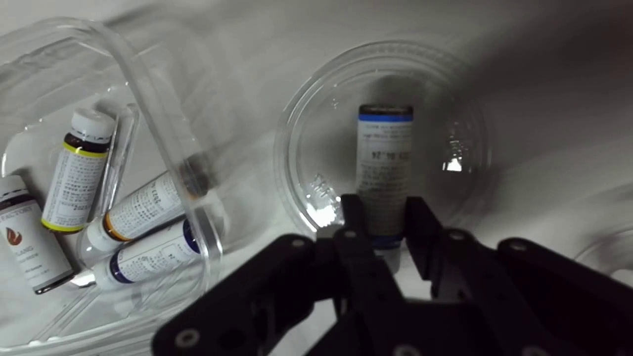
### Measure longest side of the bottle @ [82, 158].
0.080 meters.

